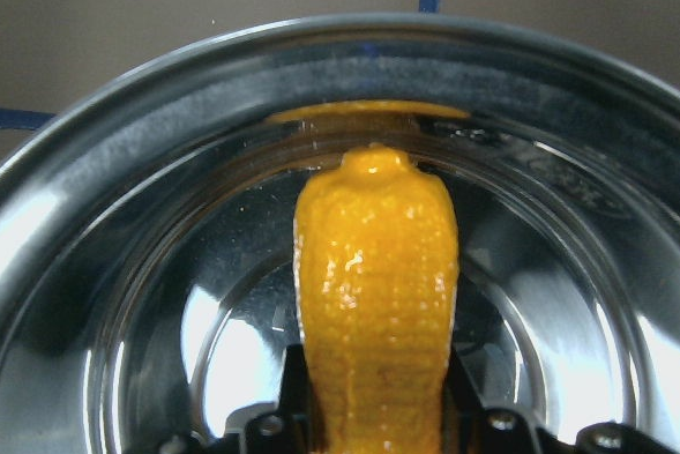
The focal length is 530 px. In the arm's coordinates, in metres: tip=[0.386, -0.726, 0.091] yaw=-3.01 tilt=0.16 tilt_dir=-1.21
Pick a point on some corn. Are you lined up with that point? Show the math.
Corn: at (376, 300)
Going straight down, the gripper lands at: (371, 380)
Offset right in the picture ≈ 0.002 m
Offset up in the picture ≈ 0.028 m
Picture right, in the arm's axes = (cos(yaw), sin(yaw)) = (cos(-3.01), sin(-3.01)) = (-0.991, -0.131)
Picture up, in the arm's axes = (-sin(yaw), cos(yaw)) = (0.131, -0.991)
Move = offset right × picture right + offset up × picture up = 0.002 × (-0.991, -0.131) + 0.028 × (0.131, -0.991) = (0.002, -0.028) m
Goal = tip + move = (0.386, -0.726) + (0.002, -0.028) = (0.388, -0.754) m
Length of the move = √(0.002² + (-0.028)²) = 0.028 m
Lined up (within 0.02 m)? 0.028 ≥ 0.02, so no
